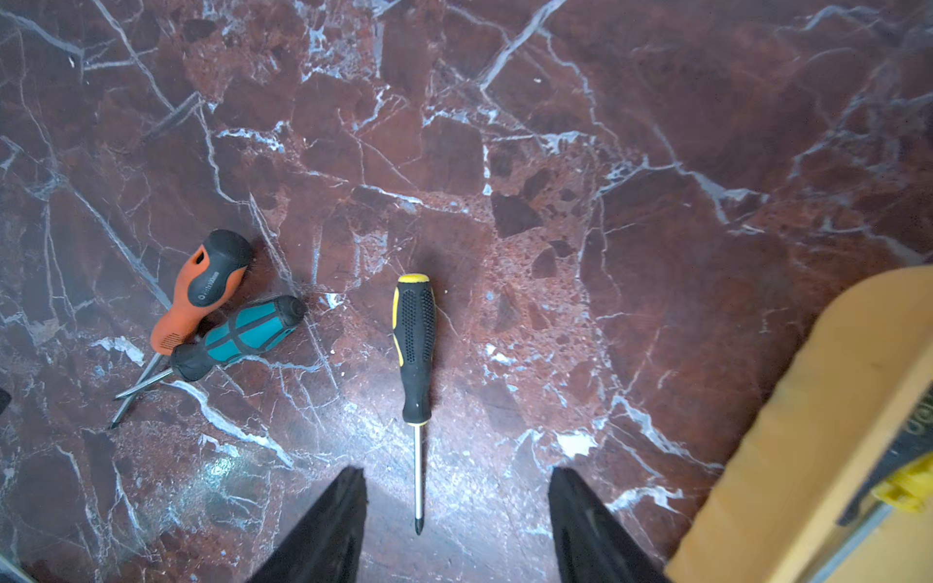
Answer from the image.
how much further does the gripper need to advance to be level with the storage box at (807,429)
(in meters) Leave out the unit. 0.035
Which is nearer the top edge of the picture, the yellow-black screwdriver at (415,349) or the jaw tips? The yellow-black screwdriver at (415,349).
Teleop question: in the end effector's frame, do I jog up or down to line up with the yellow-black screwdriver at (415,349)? down
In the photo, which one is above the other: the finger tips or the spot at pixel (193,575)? The finger tips.
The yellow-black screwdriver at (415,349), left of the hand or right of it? left
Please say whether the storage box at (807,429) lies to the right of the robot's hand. Yes.
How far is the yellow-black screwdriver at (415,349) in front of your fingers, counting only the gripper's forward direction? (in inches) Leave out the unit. 3.5
